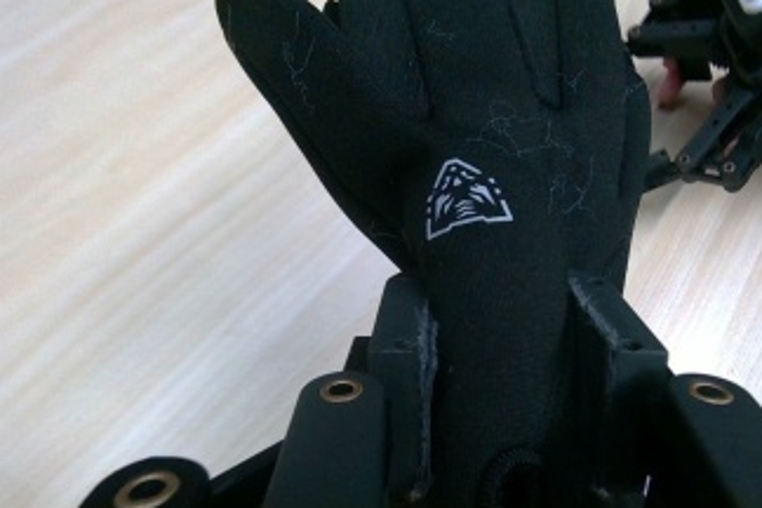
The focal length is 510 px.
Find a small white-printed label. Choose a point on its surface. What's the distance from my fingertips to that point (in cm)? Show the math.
Where the fingertips would meet: at (492, 311), depth ≈ 11.4 cm
Small white-printed label: at (469, 201), depth ≈ 9.2 cm
Forward = object depth − fingertip depth = 9.2 − 11.4 = -2.2 cm
Right of the fingertips ≈ -0.6 cm
Down from the fingertips ≈ -2.1 cm
Distance = √(forward² + right² + down²) = √((-2.2)² + (-0.6)² + (-2.1)²) = 3.1 cm
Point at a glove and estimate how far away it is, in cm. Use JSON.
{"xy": [462, 107], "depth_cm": 10.7}
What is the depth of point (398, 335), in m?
0.079
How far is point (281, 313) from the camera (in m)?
0.248
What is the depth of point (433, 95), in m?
0.109
